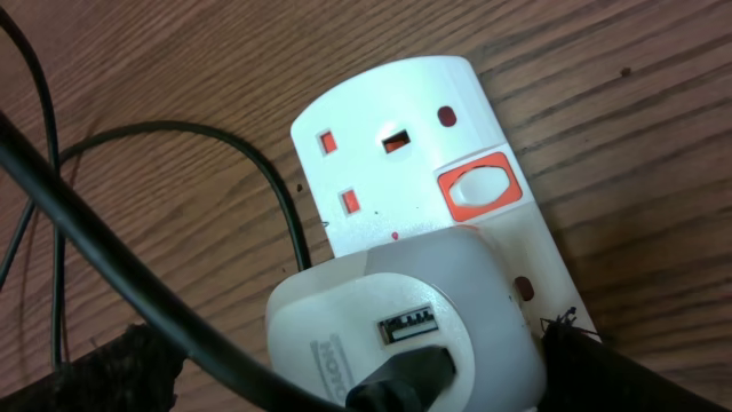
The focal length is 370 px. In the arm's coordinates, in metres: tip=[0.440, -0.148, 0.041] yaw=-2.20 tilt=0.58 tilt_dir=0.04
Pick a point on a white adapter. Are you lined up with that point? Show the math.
White adapter: pixel (400, 321)
Where the gripper would land: (361, 340)
Offset right in the image ~ 0.013 m
Offset up in the image ~ 0.009 m
Image right, in the arm's axes = (cos(yaw), sin(yaw)) = (cos(-2.20), sin(-2.20)) = (-0.589, -0.808)
Image up, in the arm's axes = (-sin(yaw), cos(yaw)) = (0.808, -0.589)
Move = offset right * image right + offset up * image up = 0.013 * (-0.589, -0.808) + 0.009 * (0.808, -0.589) = (0.000, -0.016) m
Goal = tip + move = (0.440, -0.148) + (0.000, -0.016) = (0.440, -0.164) m
Length of the move = sqrt(0.000**2 + (-0.016)**2) = 0.016 m
Lined up (within 0.02 m)? 0.016 < 0.02, so yes
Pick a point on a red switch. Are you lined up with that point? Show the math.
Red switch: pixel (477, 190)
Where the gripper would land: (361, 340)
Offset right in the image ~ 0.026 m
Offset up in the image ~ 0.040 m
Image right, in the arm's axes = (cos(yaw), sin(yaw)) = (cos(-2.20), sin(-2.20)) = (-0.589, -0.808)
Image up, in the arm's axes = (-sin(yaw), cos(yaw)) = (0.808, -0.589)
Move = offset right * image right + offset up * image up = 0.026 * (-0.589, -0.808) + 0.040 * (0.808, -0.589) = (0.017, -0.045) m
Goal = tip + move = (0.440, -0.148) + (0.017, -0.045) = (0.457, -0.193) m
Length of the move = sqrt(0.017**2 + (-0.045)**2) = 0.048 m
Lined up (within 0.02 m)? 0.048 >= 0.02, so no
